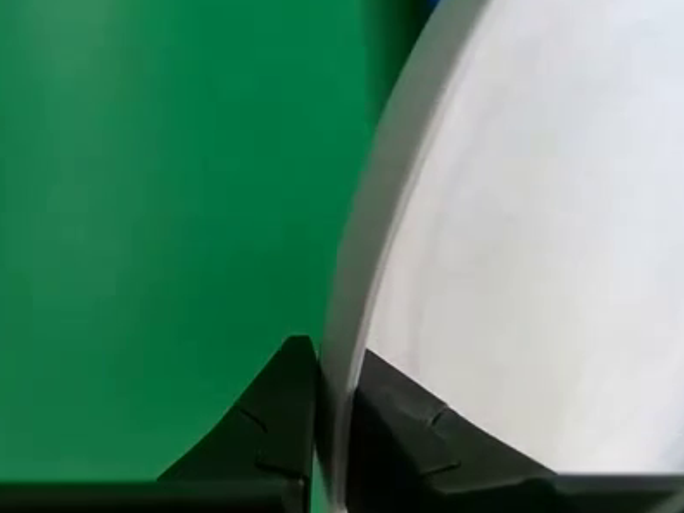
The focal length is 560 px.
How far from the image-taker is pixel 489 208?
12.2cm

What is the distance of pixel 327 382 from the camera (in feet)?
0.297

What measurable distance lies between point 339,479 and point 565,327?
85 mm

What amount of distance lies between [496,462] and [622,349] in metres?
0.119

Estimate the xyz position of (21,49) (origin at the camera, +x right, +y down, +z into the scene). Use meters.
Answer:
(-0.139, -0.090, 0.230)

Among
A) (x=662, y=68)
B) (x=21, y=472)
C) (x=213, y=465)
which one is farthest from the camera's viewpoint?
(x=21, y=472)

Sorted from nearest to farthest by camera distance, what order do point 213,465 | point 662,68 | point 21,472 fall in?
point 213,465 < point 662,68 < point 21,472

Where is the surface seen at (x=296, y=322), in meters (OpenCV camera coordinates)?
(-0.022, 0.031, 0.265)

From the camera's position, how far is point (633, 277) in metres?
0.157

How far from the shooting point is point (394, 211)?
82 mm

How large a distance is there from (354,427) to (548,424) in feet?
0.307

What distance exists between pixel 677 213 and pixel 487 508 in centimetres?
13.5

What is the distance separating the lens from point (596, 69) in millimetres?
122

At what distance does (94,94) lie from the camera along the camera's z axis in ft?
0.788

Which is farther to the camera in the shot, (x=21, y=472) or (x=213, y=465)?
(x=21, y=472)

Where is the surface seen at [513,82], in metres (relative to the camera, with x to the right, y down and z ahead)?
(0.032, -0.033, 0.111)

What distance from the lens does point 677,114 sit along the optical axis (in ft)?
0.462

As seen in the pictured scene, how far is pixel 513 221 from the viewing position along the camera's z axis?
0.127m

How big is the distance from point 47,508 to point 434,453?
0.044 m

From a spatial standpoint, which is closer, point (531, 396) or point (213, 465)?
point (213, 465)

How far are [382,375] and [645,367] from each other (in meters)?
0.120

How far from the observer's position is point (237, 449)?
2.43 inches

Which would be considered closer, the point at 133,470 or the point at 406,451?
the point at 406,451
